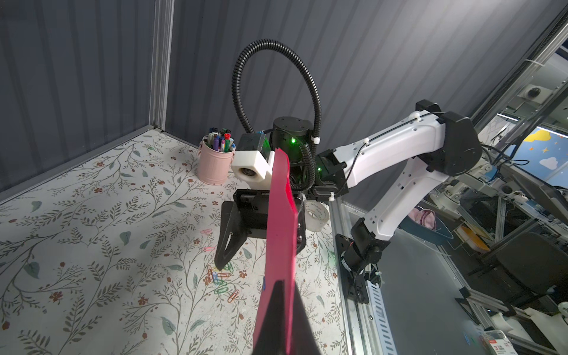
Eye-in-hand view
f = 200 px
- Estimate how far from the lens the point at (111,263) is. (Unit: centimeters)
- 36.1 cm.
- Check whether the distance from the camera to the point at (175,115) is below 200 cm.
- Yes.
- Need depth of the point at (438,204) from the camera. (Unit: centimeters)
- 121.4 cm.
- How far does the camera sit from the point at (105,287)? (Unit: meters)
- 0.332 m.
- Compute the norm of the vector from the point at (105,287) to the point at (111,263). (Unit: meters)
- 0.042 m.
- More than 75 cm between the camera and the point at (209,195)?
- No.
